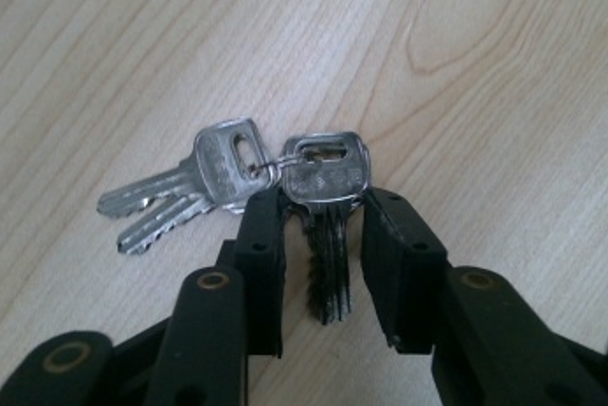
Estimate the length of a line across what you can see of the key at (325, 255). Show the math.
Physical span ≈ 5.4 cm
Endpoints: (325, 134), (325, 322)
Span in pixels = 322 - 134 = 188 px
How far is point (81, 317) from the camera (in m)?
0.11
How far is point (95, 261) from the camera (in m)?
0.11
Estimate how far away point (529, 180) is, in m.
0.11
